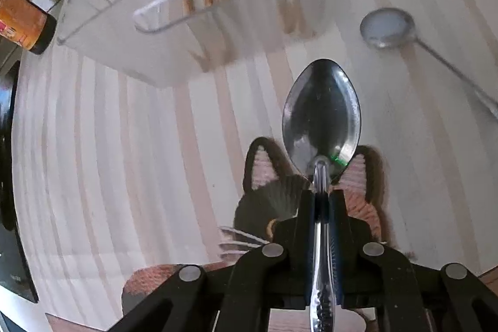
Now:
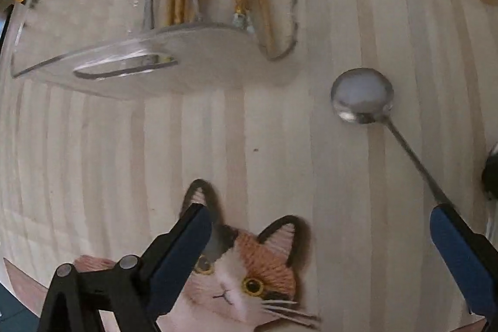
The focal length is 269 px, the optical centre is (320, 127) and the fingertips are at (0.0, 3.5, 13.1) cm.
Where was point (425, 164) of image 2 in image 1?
[458, 69]
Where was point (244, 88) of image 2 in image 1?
[284, 45]
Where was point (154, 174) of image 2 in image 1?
[208, 149]
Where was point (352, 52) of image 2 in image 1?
[366, 0]
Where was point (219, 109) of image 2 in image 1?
[263, 68]
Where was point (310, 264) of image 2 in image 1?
[389, 193]
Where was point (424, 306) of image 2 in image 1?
out of view
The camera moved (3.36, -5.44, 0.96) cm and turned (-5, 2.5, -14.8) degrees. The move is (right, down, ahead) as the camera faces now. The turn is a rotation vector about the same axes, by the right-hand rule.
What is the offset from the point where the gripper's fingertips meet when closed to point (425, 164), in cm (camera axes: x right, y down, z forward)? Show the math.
Same point in image 1: (458, 69)
Lens distortion: large, but it mostly cancels out here
With the camera's turn undone = (458, 69) rotated by (5, -2.5, 14.8) degrees = (459, 82)
Disparity in y = 82 − 164 = -82 px
Pixels from centre = 82 − 127 = -45 px
Depth = (focal length × move down − pixels from centre × move ahead) ÷ disparity = (269 × (-5.44) − (-45) × 0.96) ÷ (-82) = (-1463.36 − (-43.2)) ÷ (-82) = -1420.16 ÷ (-82) = 17.3 cm
Right of the camera ≈ 7.2 cm
Down from the camera ≈ 2.5 cm
From the fingertips = (right, down, depth) − fingertips = (7.2, 2.5, 17.3) − (0.0, 3.5, 13.1) = (7.2, -1.0, 4.2) cm
Between the fingers? no
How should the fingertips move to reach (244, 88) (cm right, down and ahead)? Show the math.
Same point in image 1: (284, 45)
Lens distortion: small
With the camera's turn undone = (284, 45) rotated by (5, -2.5, 14.8) degrees = (297, 10)
Disparity in y = 10 − 88 = -78 px
Pixels from centre = 10 − 127 = -117 px
Depth = (focal length × move down − pixels from centre × move ahead) ÷ disparity = (269 × (-5.44) − (-117) × 0.96) ÷ (-78) = (-1463.36 − (-112.32)) ÷ (-78) = -1351.04 ÷ (-78) = 17.3 cm
Right of the camera = (x − centre x) × depth ÷ focal length = (244 − 320) × 17.3 ÷ 269 = -4.9 cm
Down from the camera = (y − centre y) × depth ÷ focal length = (88 − 127) × 17.3 ÷ 269 = -2.5 cm
From the fingertips = (right, down, depth) − fingertips = (-4.9, -2.5, 17.3) − (0.0, 3.5, 13.1) = (-4.9, -6.0, 4.2) cm
Between the fingers? no
